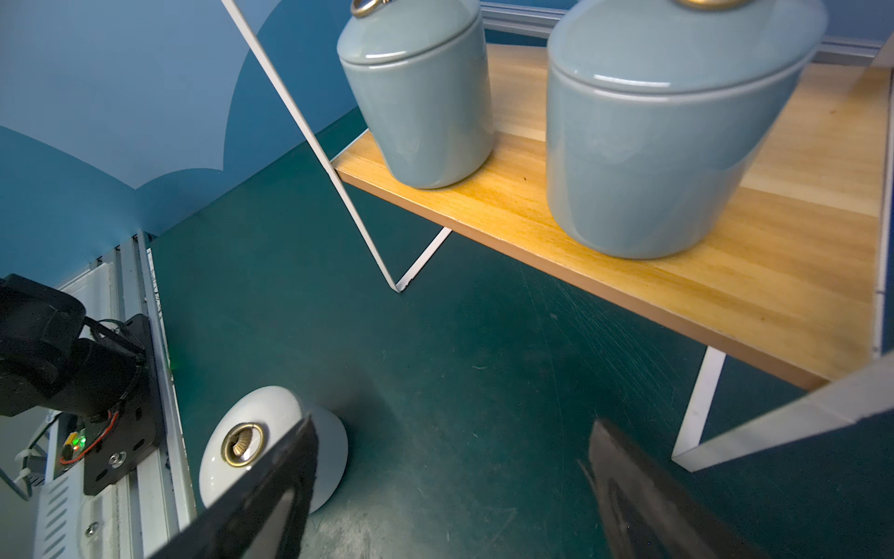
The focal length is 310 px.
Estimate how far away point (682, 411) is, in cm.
24.7
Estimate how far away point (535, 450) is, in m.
0.252
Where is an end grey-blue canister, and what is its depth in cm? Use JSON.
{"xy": [411, 45], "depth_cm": 14.3}
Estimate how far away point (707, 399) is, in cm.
24.7
